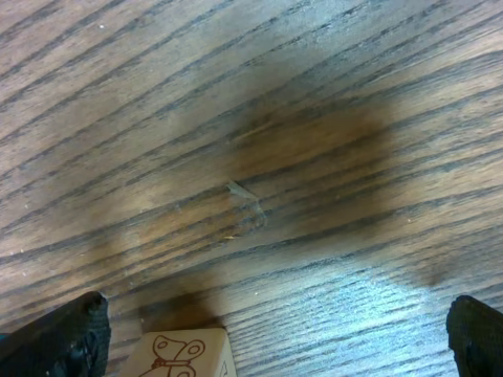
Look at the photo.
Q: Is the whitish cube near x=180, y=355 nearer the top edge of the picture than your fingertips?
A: No
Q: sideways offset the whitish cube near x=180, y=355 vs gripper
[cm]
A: Left 3.2 cm
